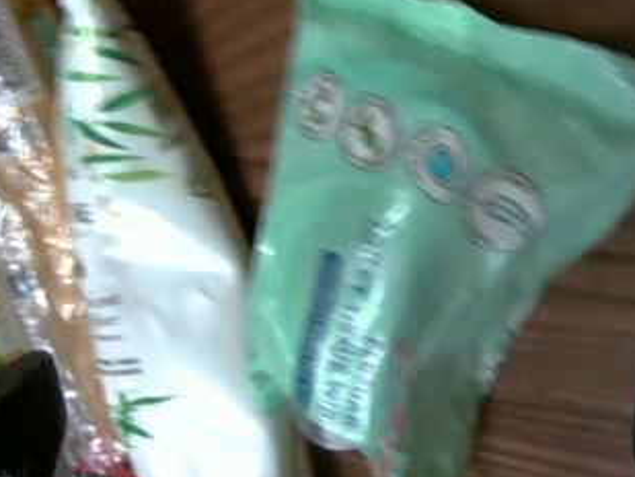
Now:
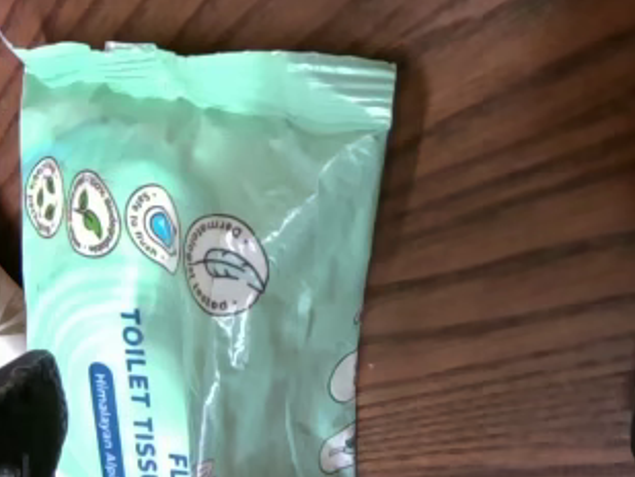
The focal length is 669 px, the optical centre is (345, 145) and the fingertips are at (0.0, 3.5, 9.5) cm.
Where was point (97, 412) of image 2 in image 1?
[315, 290]
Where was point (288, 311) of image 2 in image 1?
[532, 261]
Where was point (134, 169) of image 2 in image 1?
[427, 108]
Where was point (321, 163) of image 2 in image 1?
[616, 152]
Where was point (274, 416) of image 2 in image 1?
[476, 332]
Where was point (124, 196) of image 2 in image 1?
[412, 128]
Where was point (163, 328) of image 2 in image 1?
[405, 242]
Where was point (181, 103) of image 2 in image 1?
[474, 62]
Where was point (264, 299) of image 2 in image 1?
[526, 247]
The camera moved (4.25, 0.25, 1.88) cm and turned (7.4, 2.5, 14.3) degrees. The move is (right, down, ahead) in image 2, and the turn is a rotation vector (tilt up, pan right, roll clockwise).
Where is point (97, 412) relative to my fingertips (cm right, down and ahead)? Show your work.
Match in image 1: (315, 290)
Lens distortion: small
Corrected for the turn = (315, 290) rotated by (-7.4, -2.5, -14.3) degrees = (334, 390)
Parallax in x = 334 - 97 = 237 px
Pixels from centre = 334 - 345 = -11 px
Depth = (focal length * move right - pixels from centre * move ahead) / parallax = (669 * 4.25 - (-11) * 1.88) / 237 = (2843.25 - (-20.68)) / 237 = 2863.93 / 237 = 12.1 cm
Right of the camera = (x - centre x) * depth / focal length = (97 - 345) * 12.1 / 669 = -4.5 cm
Down from the camera = (y - centre y) * depth / focal length = (412 - 145) * 12.1 / 669 = 4.8 cm
From the fingertips = (right, down, depth) - fingertips = (-4.5, 4.8, 12.1) - (0.0, 3.5, 9.5) = (-4.5, 1.3, 2.6) cm
Between the fingers? no
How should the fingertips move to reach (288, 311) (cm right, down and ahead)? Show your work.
Match in image 1: (532, 261)
Lens distortion: small
Corrected for the turn = (532, 261) rotated by (-7.4, -2.5, -14.3) degrees = (540, 302)
Parallax in x = 540 - 288 = 252 px
Pixels from centre = 540 - 345 = 195 px
Depth = (focal length * move right - pixels from centre * move ahead) / parallax = (669 * 4.25 - 195 * 1.88) / 252 = (2843.25 - 366.6) / 252 = 2476.65 / 252 = 9.8 cm
Right of the camera = (x - centre x) * depth / focal length = (288 - 345) * 9.8 / 669 = -0.8 cm
Down from the camera = (y - centre y) * depth / focal length = (311 - 145) * 9.8 / 669 = 2.4 cm
From the fingertips = (right, down, depth) - fingertips = (-0.8, 2.4, 9.8) - (0.0, 3.5, 9.5) = (-0.8, -1.1, 0.3) cm
Between the fingers? maybe
